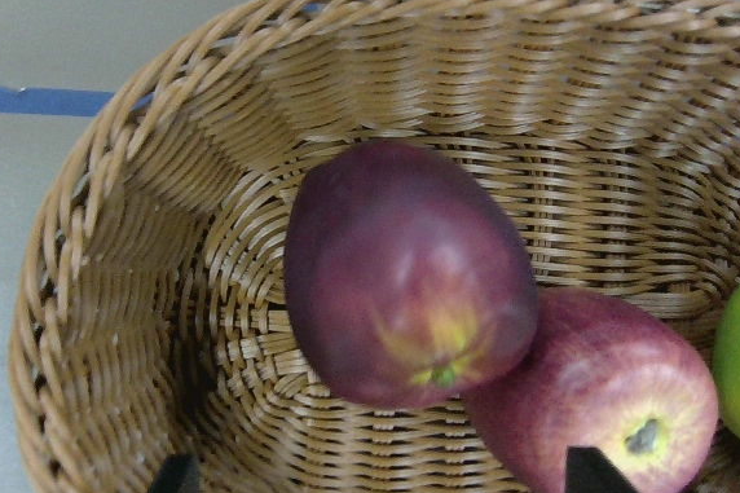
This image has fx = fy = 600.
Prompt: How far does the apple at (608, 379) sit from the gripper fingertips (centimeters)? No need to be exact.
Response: Measured at the fingertips, my distance to the apple at (608, 379) is 8 centimeters.

